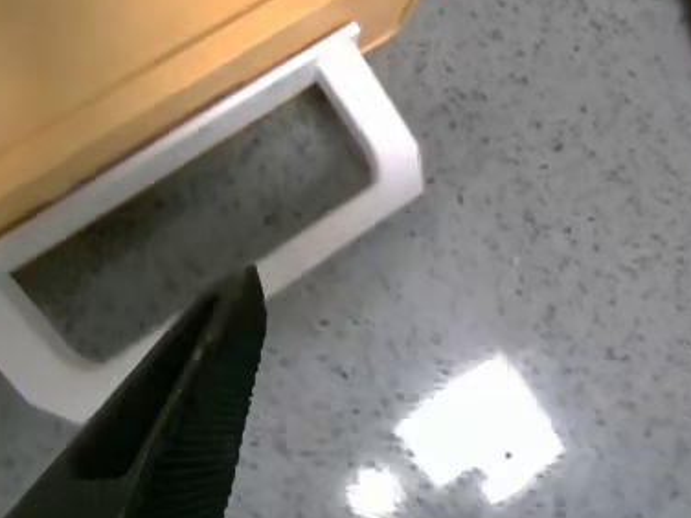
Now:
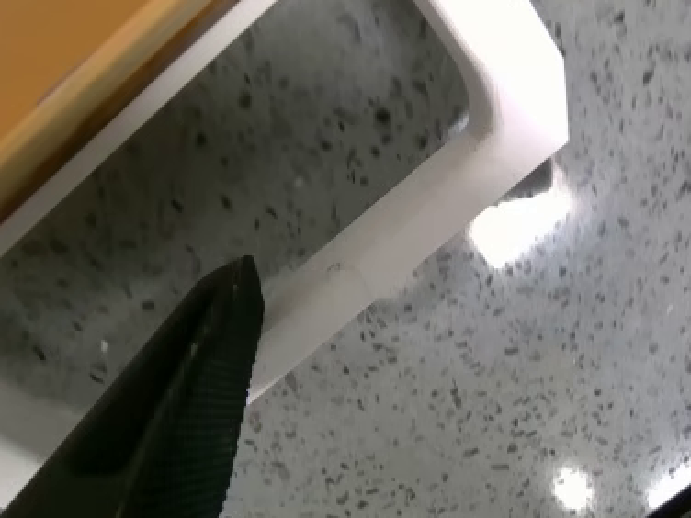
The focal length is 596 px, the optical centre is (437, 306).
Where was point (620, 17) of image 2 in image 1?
[630, 405]
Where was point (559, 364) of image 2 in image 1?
out of view
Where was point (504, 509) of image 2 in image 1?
out of view
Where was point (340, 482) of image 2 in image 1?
out of view
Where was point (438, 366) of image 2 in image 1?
out of view
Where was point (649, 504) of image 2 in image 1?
out of view
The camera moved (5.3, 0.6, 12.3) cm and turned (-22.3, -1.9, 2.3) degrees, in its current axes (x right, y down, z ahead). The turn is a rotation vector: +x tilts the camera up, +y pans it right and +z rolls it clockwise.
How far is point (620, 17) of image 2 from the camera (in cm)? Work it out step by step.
In image 1: (630, 405)
Lens distortion: small
Without the rotation = (630, 405) rotated by (22.3, 1.9, -2.3) degrees = (654, 161)
Parallax in y = 161 - 17 = 144 px
Pixels from centre = 161 - 306 = -145 px
Depth = (focal length * move down - pixels from centre * move ahead) / parallax = (596 * 0.6 - (-145) * 12.3) / 144 = (357.6 - (-1783.5)) / 144 = 2141.1 / 144 = 14.9 cm
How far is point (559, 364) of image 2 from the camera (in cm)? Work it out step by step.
In image 1: out of view, so can't triangulate
Depth by eye ~ 18.5 cm
